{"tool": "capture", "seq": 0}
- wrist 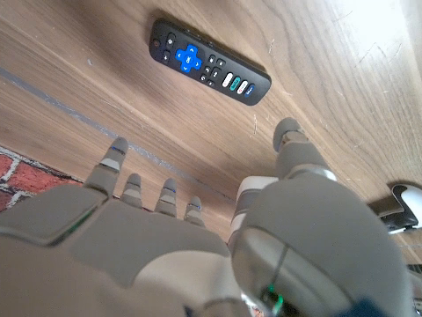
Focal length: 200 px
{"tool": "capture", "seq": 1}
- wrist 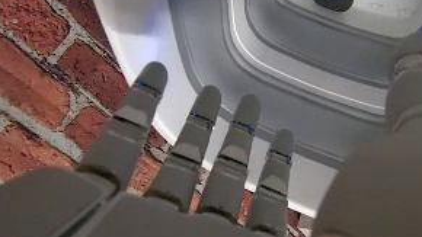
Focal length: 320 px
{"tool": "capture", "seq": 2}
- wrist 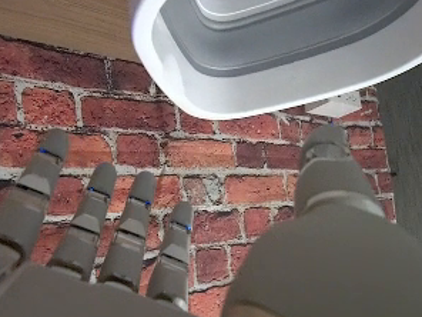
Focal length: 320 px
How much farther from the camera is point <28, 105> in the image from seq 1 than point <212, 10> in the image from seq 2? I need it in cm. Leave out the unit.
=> 7.5
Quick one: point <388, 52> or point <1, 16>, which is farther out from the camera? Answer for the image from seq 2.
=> point <1, 16>
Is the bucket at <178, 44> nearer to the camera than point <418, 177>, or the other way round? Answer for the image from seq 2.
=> bucket at <178, 44>
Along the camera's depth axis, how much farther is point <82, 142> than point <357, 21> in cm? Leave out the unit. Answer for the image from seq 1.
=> 17.2
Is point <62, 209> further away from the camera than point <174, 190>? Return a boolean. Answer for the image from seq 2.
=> false
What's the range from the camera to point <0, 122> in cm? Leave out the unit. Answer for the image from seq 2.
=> 45.3
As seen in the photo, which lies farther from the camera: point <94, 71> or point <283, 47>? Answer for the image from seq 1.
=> point <94, 71>
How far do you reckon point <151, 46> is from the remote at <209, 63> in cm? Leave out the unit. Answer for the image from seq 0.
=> 6.4
